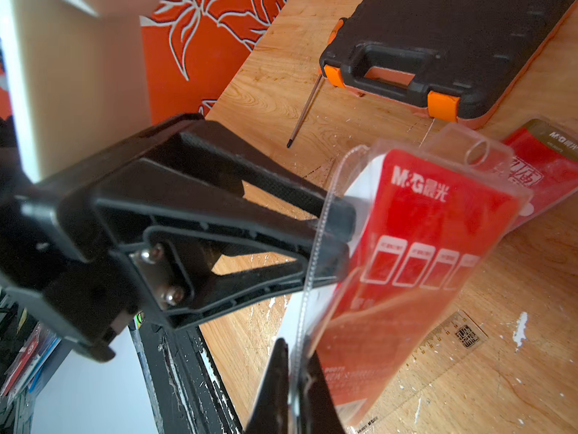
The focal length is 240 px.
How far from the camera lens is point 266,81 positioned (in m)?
0.577

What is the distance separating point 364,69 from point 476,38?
0.143m

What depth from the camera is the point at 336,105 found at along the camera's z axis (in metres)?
0.429

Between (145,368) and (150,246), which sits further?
(145,368)

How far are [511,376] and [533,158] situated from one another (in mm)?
196

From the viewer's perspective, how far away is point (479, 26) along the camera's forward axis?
0.272 meters

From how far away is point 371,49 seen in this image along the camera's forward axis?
0.352m

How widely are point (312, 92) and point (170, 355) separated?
51.4 centimetres

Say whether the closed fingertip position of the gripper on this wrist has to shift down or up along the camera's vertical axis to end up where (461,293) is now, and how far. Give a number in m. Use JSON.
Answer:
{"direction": "down", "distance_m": 0.024}

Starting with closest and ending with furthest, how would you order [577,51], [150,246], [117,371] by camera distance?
1. [150,246]
2. [577,51]
3. [117,371]

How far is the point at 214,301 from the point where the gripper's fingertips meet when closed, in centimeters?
4.0

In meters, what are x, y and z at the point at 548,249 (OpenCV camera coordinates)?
(0.241, 0.027, 0.220)

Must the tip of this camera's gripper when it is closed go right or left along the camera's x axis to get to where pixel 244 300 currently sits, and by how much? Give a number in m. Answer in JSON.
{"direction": "left", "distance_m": 0.022}

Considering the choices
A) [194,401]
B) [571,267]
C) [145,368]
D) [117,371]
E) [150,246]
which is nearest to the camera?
[150,246]

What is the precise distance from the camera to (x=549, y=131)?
0.805 feet

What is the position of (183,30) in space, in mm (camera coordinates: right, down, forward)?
(-265, -436, 605)

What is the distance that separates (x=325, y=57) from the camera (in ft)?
1.313

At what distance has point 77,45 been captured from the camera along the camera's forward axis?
0.247ft

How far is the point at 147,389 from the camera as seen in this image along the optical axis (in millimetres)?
430

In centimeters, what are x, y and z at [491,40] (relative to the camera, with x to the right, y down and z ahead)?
(22.6, -18.3, 26.1)

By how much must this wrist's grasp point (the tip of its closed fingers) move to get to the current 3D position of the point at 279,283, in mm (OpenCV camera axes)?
(-7, -23, 6)

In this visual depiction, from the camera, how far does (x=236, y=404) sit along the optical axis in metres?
0.335

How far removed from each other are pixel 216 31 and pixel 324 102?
0.420m

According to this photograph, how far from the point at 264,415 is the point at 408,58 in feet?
1.273

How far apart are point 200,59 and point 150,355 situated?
0.663 meters

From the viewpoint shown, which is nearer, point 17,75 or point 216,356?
point 17,75

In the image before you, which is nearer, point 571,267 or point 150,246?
point 150,246
